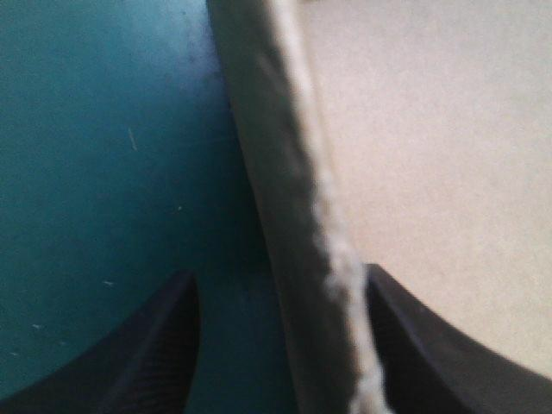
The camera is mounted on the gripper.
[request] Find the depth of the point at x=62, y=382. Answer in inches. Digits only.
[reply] 2.7
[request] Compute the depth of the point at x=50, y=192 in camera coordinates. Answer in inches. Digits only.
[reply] 5.4
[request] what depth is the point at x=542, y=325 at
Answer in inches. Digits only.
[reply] 6.5
